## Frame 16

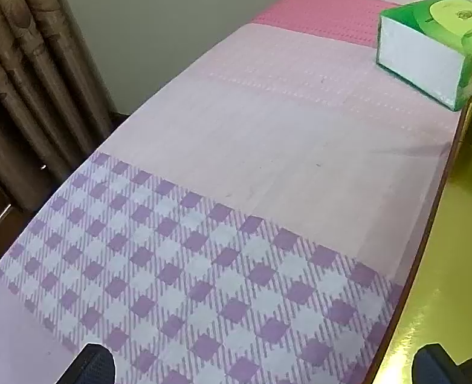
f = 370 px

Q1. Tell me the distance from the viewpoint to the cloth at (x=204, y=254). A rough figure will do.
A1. 23 cm.

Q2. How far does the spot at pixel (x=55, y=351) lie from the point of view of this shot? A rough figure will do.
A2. 20 cm.

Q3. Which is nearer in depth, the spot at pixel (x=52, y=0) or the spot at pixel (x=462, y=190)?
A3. The spot at pixel (x=462, y=190).

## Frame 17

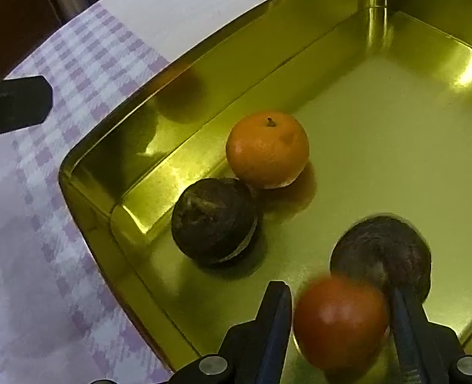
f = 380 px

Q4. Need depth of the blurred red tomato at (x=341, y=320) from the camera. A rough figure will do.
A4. 11 cm.

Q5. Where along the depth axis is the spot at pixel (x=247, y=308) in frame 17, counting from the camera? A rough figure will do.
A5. 16 cm.

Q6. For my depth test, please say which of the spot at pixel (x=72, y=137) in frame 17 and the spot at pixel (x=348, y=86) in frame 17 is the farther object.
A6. The spot at pixel (x=72, y=137) in frame 17.

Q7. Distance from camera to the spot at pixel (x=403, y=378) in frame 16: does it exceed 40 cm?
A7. No.

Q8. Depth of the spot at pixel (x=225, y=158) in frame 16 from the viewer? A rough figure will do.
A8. 28 cm.

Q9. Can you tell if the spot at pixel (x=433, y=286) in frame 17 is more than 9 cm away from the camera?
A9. Yes.

